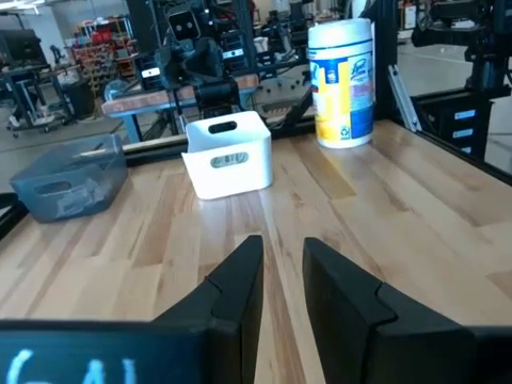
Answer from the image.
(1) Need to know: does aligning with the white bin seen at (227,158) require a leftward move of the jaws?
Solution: Yes
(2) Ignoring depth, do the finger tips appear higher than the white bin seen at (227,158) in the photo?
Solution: No
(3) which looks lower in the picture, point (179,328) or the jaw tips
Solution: Point (179,328)
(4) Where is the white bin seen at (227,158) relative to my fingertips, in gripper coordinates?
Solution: 0.055 m to the left, 0.069 m down and 0.405 m forward
